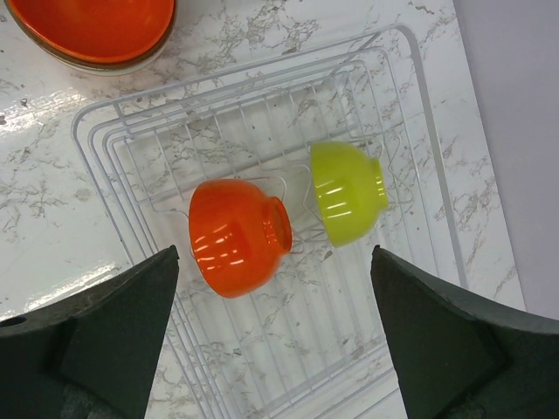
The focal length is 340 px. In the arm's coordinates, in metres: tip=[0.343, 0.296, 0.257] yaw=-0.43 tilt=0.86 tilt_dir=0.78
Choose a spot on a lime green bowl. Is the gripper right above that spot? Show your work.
Lime green bowl: at (349, 190)
Going straight down, the gripper lands at: (211, 225)
Gap right in the picture ≈ 0.128 m
Gap up in the picture ≈ 0.026 m
Picture right, in the arm's axes = (cos(yaw), sin(yaw)) = (cos(-0.43), sin(-0.43)) = (0.909, -0.417)
Picture up, in the arm's axes = (-sin(yaw), cos(yaw)) = (0.417, 0.909)
Move = gap right × picture right + gap up × picture up = 0.128 × (0.909, -0.417) + 0.026 × (0.417, 0.909) = (0.127, -0.030) m
Goal = tip + move = (0.343, 0.296) + (0.127, -0.030) = (0.470, 0.266) m
Distance to move = √(0.127² + (-0.030)²) = 0.130 m
Lined up (within 0.02 m)? 0.130 ≥ 0.02, so no
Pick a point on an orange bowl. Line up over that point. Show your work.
Orange bowl: at (236, 236)
Going straight down, the gripper lands at: (211, 225)
Gap right in the picture ≈ 0.019 m
Gap up in the picture ≈ -0.010 m
Picture right, in the arm's axes = (cos(yaw), sin(yaw)) = (cos(-0.43), sin(-0.43)) = (0.909, -0.417)
Picture up, in the arm's axes = (-sin(yaw), cos(yaw)) = (0.417, 0.909)
Move = gap right × picture right + gap up × picture up = 0.019 × (0.909, -0.417) + (-0.010) × (0.417, 0.909) = (0.013, -0.017) m
Goal = tip + move = (0.343, 0.296) + (0.013, -0.017) = (0.356, 0.279) m
Distance to move = √(0.013² + (-0.017)²) = 0.021 m
Lined up already (within 0.02 m)? 0.021 ≥ 0.02, so no
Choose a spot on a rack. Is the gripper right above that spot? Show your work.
Rack: at (113, 148)
Going straight down, the gripper lands at: (211, 225)
Gap right in the picture ≈ -0.073 m
Gap up in the picture ≈ 0.069 m
Picture right, in the arm's axes = (cos(yaw), sin(yaw)) = (cos(-0.43), sin(-0.43)) = (0.909, -0.417)
Picture up, in the arm's axes = (-sin(yaw), cos(yaw)) = (0.417, 0.909)
Move = gap right × picture right + gap up × picture up = -0.073 × (0.909, -0.417) + 0.069 × (0.417, 0.909) = (-0.038, 0.093) m
Goal = tip + move = (0.343, 0.296) + (-0.038, 0.093) = (0.305, 0.389) m
Distance to move = √((-0.038)² + 0.093²) = 0.100 m
Lined up (within 0.02 m)? 0.100 ≥ 0.02, so no
